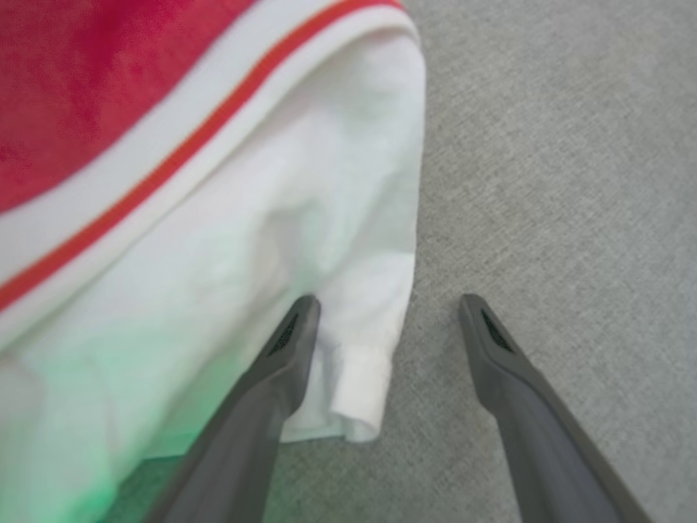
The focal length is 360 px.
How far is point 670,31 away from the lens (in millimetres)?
131

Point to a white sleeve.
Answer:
(266, 240)

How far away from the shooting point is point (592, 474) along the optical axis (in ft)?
0.17

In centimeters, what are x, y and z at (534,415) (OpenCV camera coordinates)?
(3.4, 2.8, 6.3)

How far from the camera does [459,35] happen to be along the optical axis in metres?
0.12

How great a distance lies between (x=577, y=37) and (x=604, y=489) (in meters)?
0.15

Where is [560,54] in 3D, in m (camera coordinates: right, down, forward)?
(0.079, -0.077, 0.123)

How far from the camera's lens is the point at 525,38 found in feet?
0.41

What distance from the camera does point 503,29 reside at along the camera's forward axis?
0.12 meters

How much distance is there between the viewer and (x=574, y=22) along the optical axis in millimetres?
127

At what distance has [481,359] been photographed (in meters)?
0.08

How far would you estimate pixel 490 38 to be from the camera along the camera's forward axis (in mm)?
124
